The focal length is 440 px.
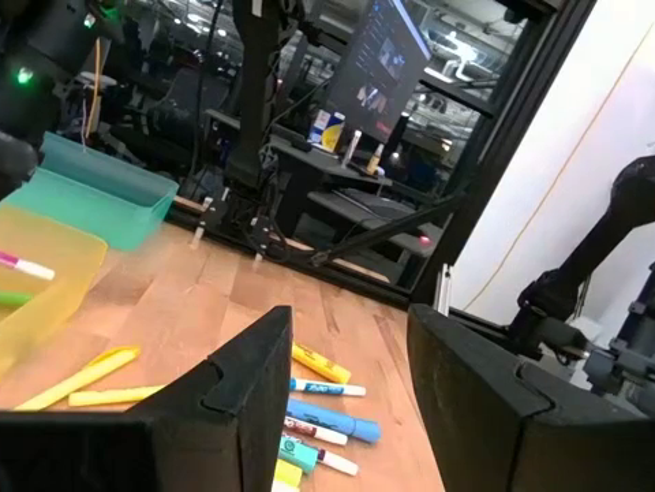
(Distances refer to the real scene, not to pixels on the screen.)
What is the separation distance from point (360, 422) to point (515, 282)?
1.929ft

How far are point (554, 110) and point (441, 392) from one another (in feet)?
2.74

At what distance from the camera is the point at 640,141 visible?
82.8cm

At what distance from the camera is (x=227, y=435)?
5.4 centimetres

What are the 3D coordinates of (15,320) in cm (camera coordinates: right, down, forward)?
(-20.3, 4.8, 27.7)

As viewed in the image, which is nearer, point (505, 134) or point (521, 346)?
point (505, 134)

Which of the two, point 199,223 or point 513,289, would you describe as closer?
point 199,223

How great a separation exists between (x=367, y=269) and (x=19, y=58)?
673 mm

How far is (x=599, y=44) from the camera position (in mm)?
759

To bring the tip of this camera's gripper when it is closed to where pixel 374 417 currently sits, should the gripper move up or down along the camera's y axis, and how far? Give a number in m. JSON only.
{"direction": "down", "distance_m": 0.155}

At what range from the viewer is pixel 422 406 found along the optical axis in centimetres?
9.4

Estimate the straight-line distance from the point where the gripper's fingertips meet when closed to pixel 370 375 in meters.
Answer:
0.45

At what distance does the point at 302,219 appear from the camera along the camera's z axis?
120.8 cm

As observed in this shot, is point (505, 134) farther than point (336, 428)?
Yes

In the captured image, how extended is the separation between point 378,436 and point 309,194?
0.85m

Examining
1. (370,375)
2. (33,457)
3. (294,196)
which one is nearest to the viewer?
(33,457)

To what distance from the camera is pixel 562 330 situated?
0.83m

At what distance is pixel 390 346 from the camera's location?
636mm

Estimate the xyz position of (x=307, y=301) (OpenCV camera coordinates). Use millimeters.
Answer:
(-31, 83, 662)

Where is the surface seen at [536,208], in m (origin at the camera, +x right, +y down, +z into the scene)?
(0.391, -0.070, 0.840)

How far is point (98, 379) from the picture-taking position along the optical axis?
1.089 ft

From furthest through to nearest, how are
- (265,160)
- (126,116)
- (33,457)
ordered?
(126,116), (265,160), (33,457)

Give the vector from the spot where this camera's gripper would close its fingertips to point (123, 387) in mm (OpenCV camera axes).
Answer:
(-166, 91, 227)

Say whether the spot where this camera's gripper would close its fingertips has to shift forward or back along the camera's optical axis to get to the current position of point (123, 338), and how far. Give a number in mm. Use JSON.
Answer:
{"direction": "forward", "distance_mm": 286}

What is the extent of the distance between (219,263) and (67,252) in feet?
0.87

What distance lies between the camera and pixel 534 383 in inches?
2.62

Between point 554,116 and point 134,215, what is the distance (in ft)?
2.33
